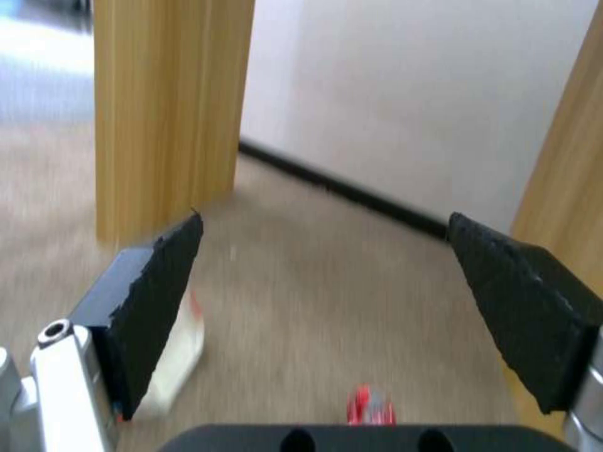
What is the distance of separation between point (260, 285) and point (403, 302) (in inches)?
11.00

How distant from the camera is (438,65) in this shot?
0.843m

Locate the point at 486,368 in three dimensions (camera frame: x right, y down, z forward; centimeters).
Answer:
(30.8, 18.3, 50.6)

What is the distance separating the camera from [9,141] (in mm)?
611

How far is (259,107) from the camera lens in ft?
3.433

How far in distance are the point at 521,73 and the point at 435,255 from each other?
421 millimetres

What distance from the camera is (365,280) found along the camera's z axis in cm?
60.5

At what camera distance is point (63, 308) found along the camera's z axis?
367 millimetres

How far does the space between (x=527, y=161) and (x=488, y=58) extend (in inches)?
9.20

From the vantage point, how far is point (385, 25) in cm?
86.4

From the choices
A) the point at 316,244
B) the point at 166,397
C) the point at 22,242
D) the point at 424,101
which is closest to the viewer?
the point at 166,397

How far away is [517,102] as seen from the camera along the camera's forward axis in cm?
80.1

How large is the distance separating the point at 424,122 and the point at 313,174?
361 mm

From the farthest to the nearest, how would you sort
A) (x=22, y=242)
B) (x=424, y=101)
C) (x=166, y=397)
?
(x=424, y=101), (x=22, y=242), (x=166, y=397)

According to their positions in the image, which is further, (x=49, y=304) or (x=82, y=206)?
(x=82, y=206)

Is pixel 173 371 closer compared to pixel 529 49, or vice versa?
pixel 173 371

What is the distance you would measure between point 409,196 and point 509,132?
288mm

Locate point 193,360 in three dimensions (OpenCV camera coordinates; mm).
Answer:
(-130, 123, 362)

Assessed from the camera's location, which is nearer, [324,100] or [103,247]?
[103,247]

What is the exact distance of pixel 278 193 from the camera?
2.650ft

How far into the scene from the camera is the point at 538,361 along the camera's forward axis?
83 mm

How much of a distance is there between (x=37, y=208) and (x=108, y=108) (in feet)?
0.543

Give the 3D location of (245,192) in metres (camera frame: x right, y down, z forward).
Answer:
(-0.142, -0.058, 0.761)
